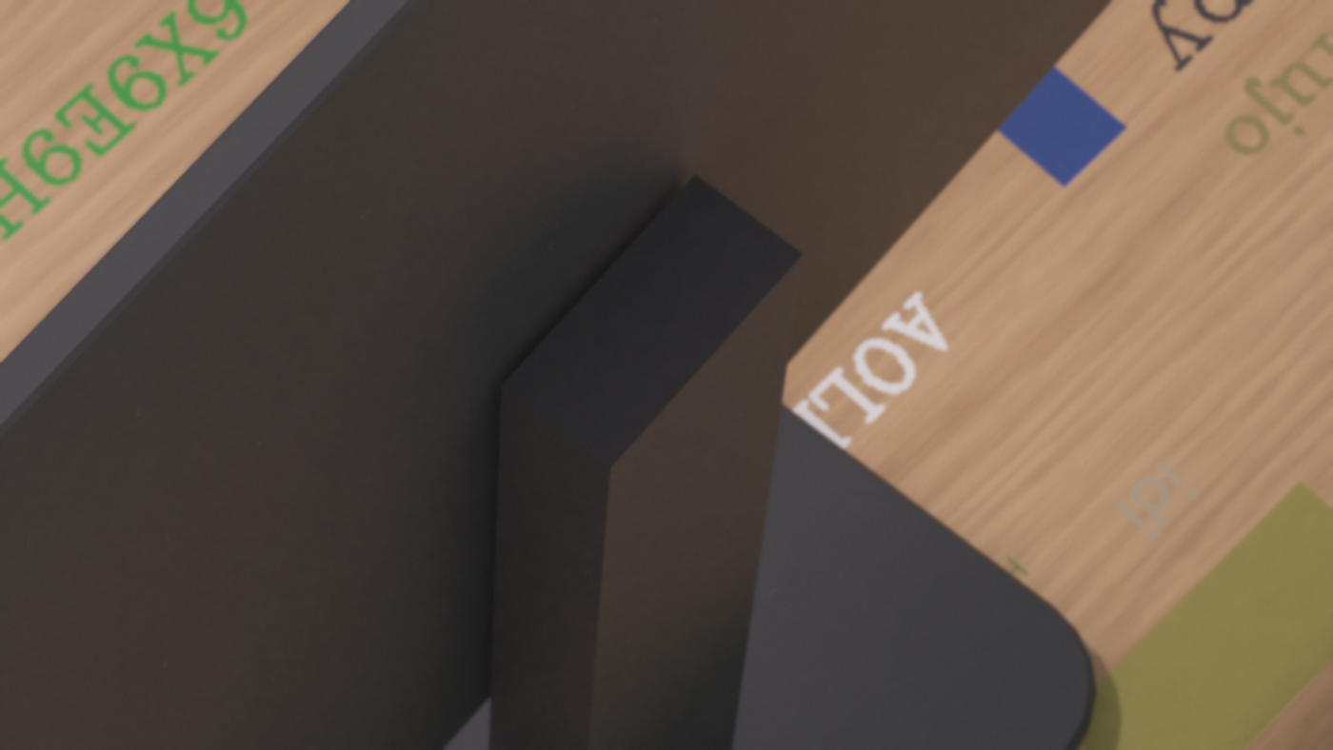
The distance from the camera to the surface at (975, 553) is 129.2 centimetres.
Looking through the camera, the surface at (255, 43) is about 135.1 centimetres away.
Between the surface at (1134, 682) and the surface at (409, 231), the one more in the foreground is the surface at (409, 231).
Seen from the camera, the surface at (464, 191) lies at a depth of 92.3 centimetres.
